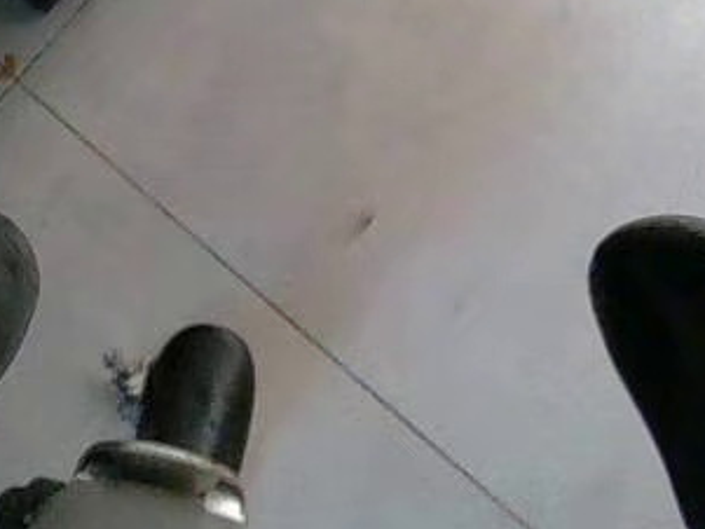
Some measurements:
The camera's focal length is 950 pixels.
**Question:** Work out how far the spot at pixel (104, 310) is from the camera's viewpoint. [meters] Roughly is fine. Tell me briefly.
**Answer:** The spot at pixel (104, 310) appears at a camera distance of 0.64 m.

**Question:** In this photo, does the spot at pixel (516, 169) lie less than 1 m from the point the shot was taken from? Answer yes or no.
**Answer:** yes

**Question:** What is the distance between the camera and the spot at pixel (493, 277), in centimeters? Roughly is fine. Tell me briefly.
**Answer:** The spot at pixel (493, 277) lies at roughly 65 cm from the camera.

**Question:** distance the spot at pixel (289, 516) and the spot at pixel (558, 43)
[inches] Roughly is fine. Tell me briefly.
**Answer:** Straight-line distance, the spot at pixel (289, 516) to the spot at pixel (558, 43): 14 in.

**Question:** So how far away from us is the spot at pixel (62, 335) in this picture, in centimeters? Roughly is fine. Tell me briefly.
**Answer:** From the lens, the spot at pixel (62, 335) is about 64 cm away.

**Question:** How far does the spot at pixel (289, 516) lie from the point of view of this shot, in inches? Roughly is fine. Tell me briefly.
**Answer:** From the lens, the spot at pixel (289, 516) is about 26 in away.

